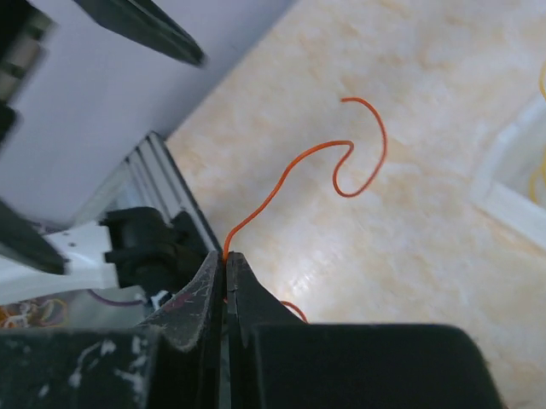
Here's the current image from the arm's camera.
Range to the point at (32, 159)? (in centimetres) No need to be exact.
About 60 centimetres
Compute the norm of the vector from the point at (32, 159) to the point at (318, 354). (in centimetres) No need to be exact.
About 71 centimetres
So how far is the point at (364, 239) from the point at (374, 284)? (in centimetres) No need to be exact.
About 5 centimetres
